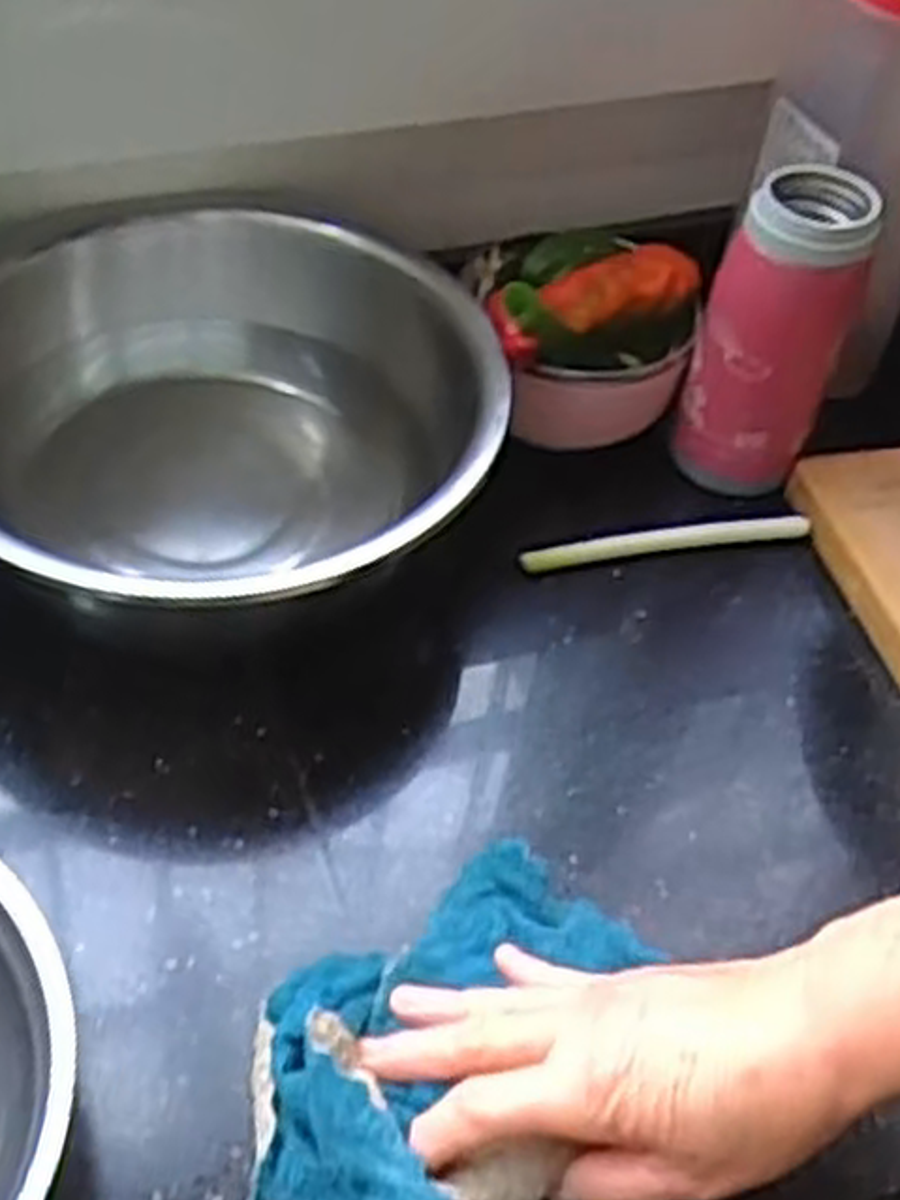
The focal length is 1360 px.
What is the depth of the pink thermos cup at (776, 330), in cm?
70.5
